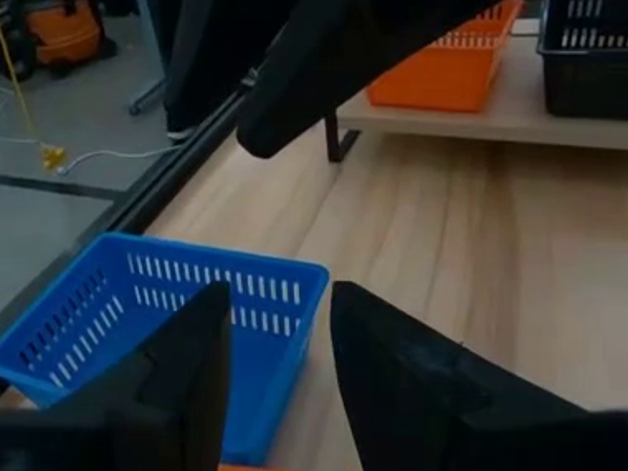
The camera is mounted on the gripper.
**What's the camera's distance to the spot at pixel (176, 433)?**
5.4 centimeters.

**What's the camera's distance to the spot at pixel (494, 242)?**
38.4 centimeters.

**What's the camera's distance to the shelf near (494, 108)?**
44.0 centimeters.

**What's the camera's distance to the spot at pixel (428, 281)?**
35.7 centimeters.

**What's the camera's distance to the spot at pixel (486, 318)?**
33.0 centimeters.

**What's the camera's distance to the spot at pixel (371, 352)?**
8.6 centimeters.

